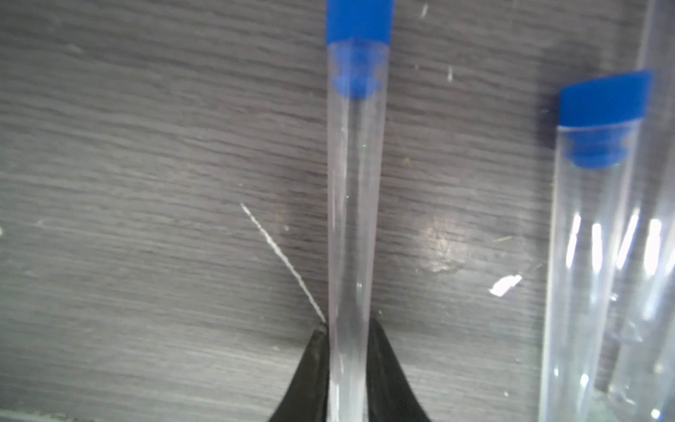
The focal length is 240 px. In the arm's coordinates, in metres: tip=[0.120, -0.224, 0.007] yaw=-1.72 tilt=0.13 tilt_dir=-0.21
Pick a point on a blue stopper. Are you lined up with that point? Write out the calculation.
Blue stopper: at (601, 103)
Going straight down, the gripper lands at: (341, 338)
Offset right in the picture ≈ 0.064 m
Offset up in the picture ≈ 0.081 m
Picture right, in the arm's axes = (cos(yaw), sin(yaw)) = (cos(-1.72), sin(-1.72)) = (-0.149, -0.989)
Picture up, in the arm's axes = (-sin(yaw), cos(yaw)) = (0.989, -0.149)
Move = offset right × picture right + offset up × picture up = 0.064 × (-0.149, -0.989) + 0.081 × (0.989, -0.149) = (0.071, -0.075) m
New position = tip + move = (0.120, -0.224) + (0.071, -0.075) = (0.191, -0.299) m
Length of the move = √(0.071² + (-0.075)²) = 0.103 m
Lined up (within 0.02 m)? 0.103 ≥ 0.02, so no
